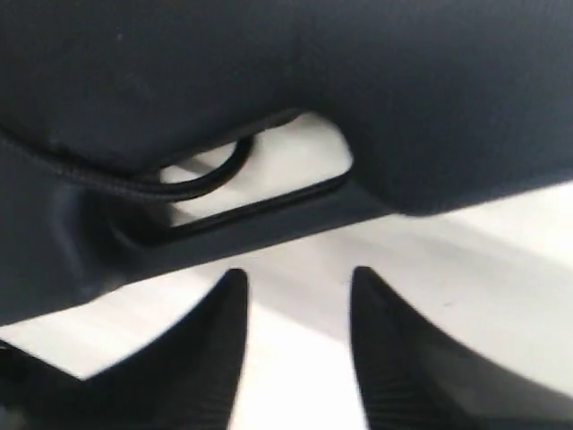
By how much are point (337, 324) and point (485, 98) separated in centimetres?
12.5

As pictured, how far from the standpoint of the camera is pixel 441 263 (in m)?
0.174

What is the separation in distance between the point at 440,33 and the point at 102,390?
95 millimetres

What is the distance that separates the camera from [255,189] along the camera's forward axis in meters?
0.188

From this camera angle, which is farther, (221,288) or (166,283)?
(166,283)

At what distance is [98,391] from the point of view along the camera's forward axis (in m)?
0.060

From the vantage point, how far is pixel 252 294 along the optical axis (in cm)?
20.3

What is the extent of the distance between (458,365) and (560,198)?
0.115 m

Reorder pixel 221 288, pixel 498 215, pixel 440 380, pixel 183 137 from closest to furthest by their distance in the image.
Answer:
pixel 440 380, pixel 221 288, pixel 183 137, pixel 498 215

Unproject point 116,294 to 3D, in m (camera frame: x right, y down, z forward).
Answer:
(-0.087, 0.050, 0.229)

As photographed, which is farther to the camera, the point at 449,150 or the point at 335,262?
the point at 335,262

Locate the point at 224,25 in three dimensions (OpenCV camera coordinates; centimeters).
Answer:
(-1.6, -4.4, 11.4)

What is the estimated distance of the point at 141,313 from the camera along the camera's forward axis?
0.228m

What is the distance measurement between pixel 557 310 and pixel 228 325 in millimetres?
139

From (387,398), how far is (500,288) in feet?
0.375

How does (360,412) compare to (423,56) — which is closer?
(423,56)

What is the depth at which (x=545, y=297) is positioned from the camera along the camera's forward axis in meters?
0.167

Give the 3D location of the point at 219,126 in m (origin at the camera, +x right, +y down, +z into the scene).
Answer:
(-0.019, -0.021, 0.130)

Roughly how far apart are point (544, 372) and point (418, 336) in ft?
0.423

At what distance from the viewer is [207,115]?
127 millimetres

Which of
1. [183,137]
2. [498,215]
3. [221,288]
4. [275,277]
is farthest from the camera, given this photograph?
[275,277]

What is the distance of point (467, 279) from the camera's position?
174 mm

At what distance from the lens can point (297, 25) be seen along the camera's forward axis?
0.109m
